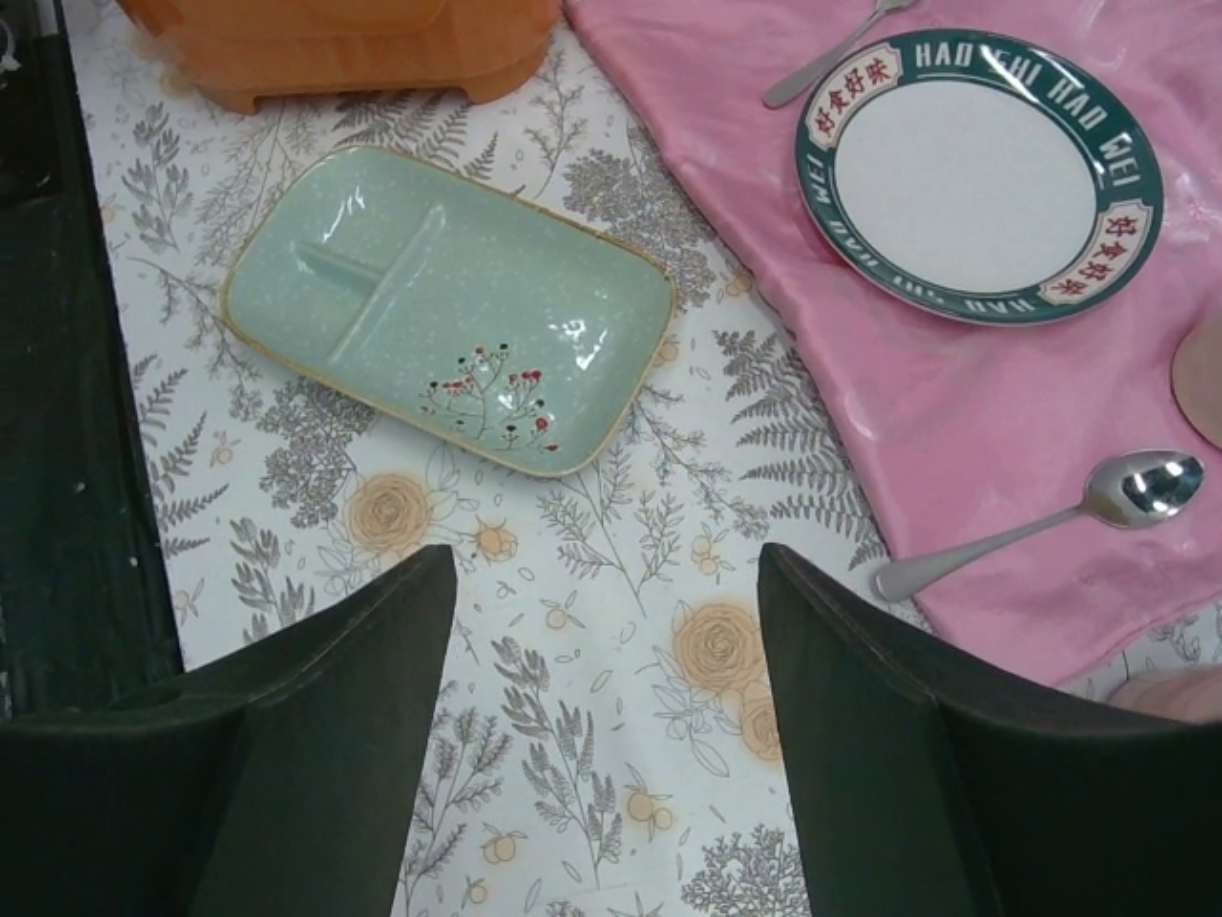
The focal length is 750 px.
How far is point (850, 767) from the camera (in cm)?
9.2
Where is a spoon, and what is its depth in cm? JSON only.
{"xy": [1138, 488], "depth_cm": 35.0}
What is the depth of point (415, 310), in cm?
39.2
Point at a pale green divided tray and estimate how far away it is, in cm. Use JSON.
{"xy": [434, 297], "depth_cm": 39.6}
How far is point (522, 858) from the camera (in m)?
0.32
